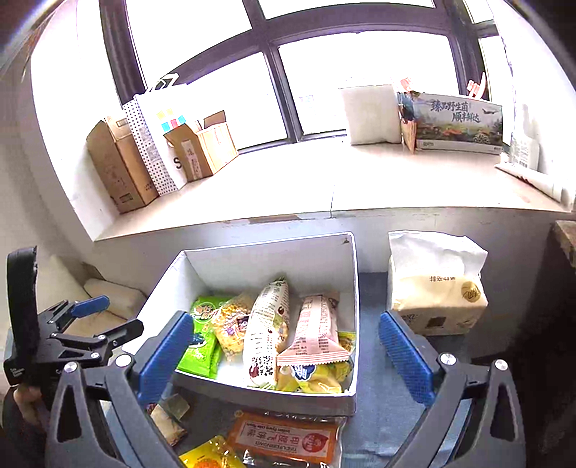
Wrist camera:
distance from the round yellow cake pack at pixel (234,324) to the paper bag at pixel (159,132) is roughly 70.3 cm
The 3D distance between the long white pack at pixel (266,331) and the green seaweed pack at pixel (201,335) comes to 12.4 cm.
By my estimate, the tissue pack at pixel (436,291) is 21.7 cm from the camera.
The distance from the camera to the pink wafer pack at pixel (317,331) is 22.1 cm.
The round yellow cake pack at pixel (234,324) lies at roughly 32.2 cm from the camera.
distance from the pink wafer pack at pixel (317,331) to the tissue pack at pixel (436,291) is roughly 15.2 cm
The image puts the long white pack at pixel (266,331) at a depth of 27.4 cm.
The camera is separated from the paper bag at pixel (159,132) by 61.2 cm.
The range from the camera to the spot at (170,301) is 32.4 cm.
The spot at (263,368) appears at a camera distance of 23.0 cm.
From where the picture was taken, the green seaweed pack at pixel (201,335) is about 32.2 cm away.
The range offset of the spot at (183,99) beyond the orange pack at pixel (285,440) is 50.6 cm.
